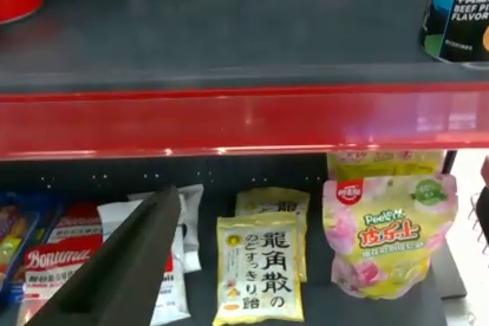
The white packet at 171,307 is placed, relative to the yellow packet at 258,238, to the left in this shot.
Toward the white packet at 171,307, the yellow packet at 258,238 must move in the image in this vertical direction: down.
